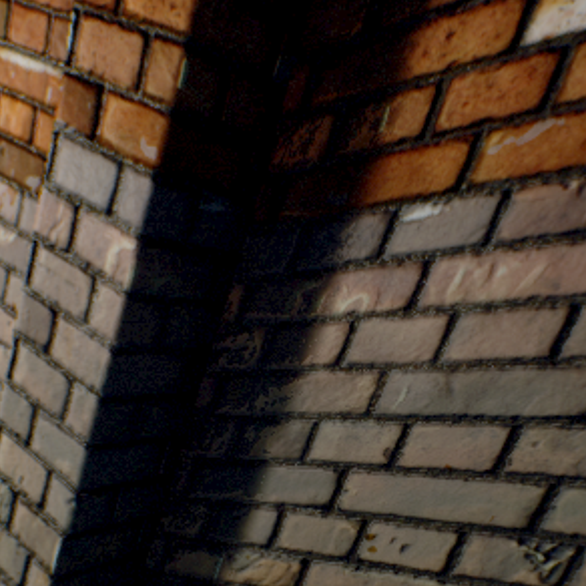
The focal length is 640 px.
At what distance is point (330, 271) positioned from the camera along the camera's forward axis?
109cm

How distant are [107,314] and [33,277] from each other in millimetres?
211

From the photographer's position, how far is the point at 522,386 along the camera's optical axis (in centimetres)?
88

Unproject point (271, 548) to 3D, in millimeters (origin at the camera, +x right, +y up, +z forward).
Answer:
(-38, -473, 1122)

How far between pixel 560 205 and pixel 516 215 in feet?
0.20

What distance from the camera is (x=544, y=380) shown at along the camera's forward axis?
0.86 m

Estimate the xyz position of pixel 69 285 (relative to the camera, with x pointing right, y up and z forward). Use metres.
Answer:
(-0.37, 0.00, 1.15)

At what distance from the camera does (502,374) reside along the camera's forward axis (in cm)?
90

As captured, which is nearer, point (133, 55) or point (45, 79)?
point (133, 55)

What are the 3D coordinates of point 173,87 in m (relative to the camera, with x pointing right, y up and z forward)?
(-0.16, 0.27, 1.01)

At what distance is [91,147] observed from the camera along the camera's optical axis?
113 centimetres

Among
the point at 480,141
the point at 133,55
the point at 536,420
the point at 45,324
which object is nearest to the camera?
the point at 536,420

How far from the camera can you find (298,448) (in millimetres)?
1106

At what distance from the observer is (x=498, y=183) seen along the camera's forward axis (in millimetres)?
932

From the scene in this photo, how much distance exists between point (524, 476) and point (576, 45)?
0.57 meters

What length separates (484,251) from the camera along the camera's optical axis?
0.93 metres

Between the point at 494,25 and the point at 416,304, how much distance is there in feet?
1.27

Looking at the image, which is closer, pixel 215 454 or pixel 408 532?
pixel 408 532

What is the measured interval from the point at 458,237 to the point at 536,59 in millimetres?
246

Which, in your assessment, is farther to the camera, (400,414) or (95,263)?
(95,263)

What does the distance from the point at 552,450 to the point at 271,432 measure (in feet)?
1.65

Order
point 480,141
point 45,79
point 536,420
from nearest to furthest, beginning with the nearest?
1. point 536,420
2. point 480,141
3. point 45,79

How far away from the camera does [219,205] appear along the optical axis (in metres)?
1.14
